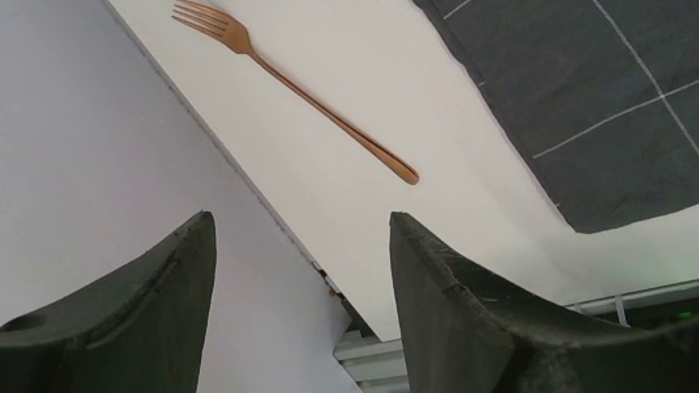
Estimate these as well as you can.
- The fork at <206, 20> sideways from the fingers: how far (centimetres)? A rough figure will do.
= left by 7
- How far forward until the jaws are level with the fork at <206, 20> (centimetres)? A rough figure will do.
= 24
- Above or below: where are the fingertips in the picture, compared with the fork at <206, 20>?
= below
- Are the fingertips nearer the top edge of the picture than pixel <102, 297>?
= yes
